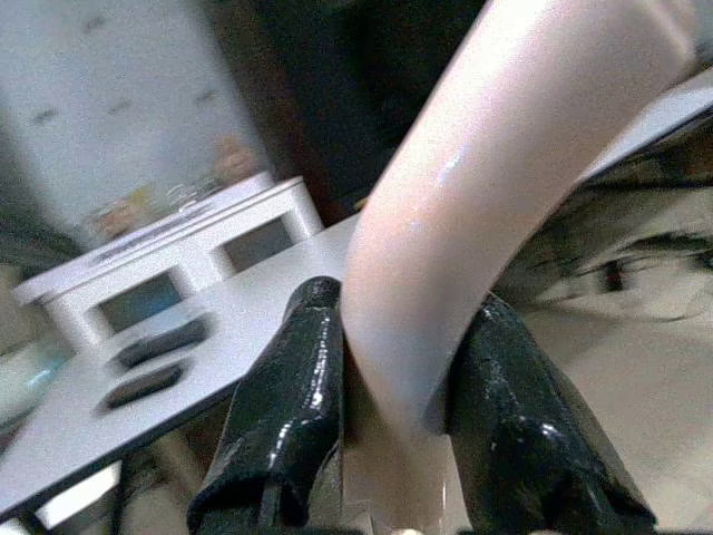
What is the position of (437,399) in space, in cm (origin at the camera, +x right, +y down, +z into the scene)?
(1.3, 2.2, 7.3)

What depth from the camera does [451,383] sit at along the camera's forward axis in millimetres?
72

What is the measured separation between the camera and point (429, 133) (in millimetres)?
65

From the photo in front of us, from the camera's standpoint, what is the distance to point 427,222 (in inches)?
2.45

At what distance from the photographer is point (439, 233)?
6.3cm

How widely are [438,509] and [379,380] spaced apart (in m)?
0.039

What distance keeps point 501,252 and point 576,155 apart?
16 millimetres

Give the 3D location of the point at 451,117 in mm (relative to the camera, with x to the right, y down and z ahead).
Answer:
(13, -20, 63)

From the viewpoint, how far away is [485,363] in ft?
0.212

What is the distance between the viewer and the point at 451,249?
0.063m

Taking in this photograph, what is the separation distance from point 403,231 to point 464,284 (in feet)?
0.039

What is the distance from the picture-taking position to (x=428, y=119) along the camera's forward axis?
0.220 feet

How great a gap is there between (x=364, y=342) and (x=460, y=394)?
17 millimetres

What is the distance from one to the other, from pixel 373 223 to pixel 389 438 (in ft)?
0.120

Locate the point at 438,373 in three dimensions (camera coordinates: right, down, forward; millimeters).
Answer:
(13, 17, 70)

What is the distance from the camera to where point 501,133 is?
5.9 centimetres

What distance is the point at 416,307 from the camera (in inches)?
2.60

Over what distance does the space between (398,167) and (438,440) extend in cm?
4.8
